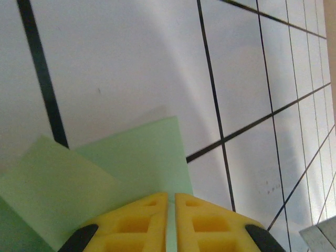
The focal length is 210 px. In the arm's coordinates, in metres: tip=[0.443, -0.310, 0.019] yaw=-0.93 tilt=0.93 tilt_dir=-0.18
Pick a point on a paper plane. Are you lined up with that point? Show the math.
Paper plane: at (131, 157)
Spot straight below the gripper: (156, 199)
Offset right in the image ≈ -0.017 m
Offset up in the image ≈ 0.020 m
Image right, in the arm's axes = (cos(yaw), sin(yaw)) = (cos(-0.93), sin(-0.93)) = (0.598, -0.802)
Image up, in the arm's axes = (-sin(yaw), cos(yaw)) = (0.802, 0.598)
Move = offset right · image right + offset up · image up = -0.017 · (0.598, -0.802) + 0.020 · (0.802, 0.598) = (0.006, 0.026) m
New position = tip + move = (0.443, -0.310) + (0.006, 0.026) = (0.449, -0.284) m
Distance to move = √(0.006² + 0.026²) = 0.027 m
Lined up (within 0.02 m)? 0.027 ≥ 0.02, so no
